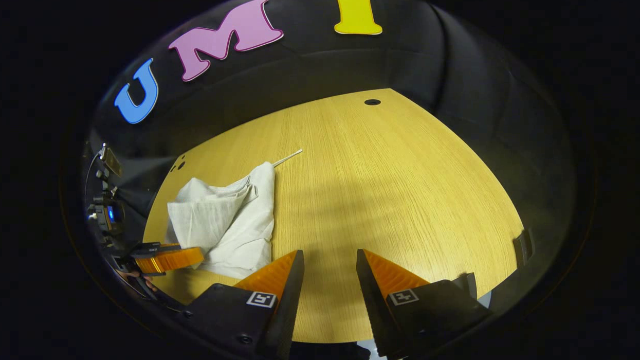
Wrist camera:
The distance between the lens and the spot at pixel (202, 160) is 53cm.
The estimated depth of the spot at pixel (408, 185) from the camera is 25cm.
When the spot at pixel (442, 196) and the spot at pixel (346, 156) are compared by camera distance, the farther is the spot at pixel (346, 156).
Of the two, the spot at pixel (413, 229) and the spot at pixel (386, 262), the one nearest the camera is the spot at pixel (386, 262).
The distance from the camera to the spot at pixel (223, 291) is 6cm.
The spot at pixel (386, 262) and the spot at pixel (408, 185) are 18cm apart.
